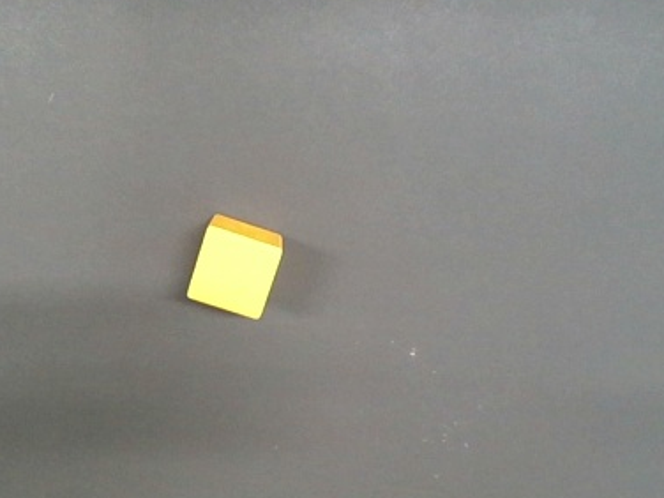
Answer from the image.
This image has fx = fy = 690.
The scene depth at the block located at (x=235, y=267) is 17.2 in.
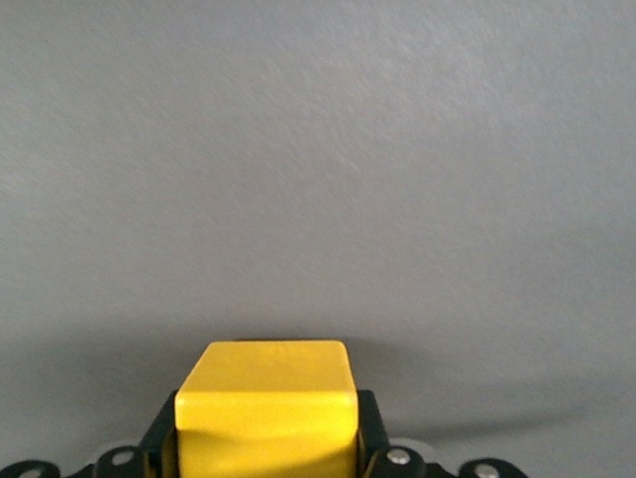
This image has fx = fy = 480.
The scene depth at the surface at (x=616, y=236) is 7.4 in.
